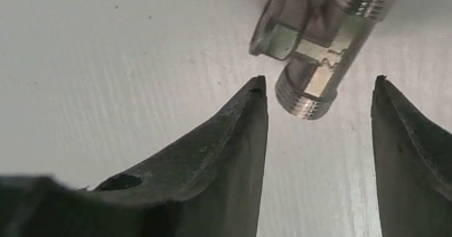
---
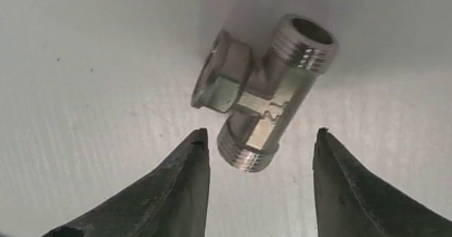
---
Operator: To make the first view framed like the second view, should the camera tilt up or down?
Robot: Up
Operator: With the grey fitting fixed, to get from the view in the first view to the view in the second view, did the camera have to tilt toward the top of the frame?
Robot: Yes
